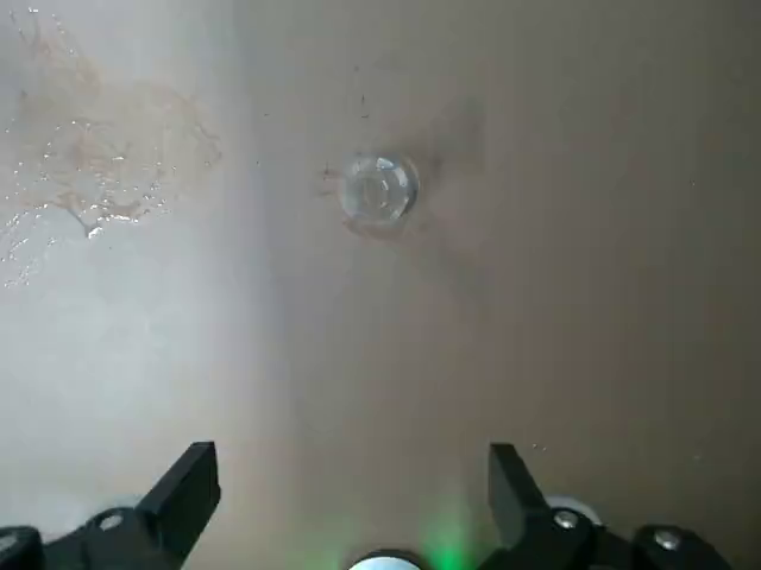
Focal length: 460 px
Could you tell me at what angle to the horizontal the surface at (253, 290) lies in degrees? 0
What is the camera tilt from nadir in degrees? 12
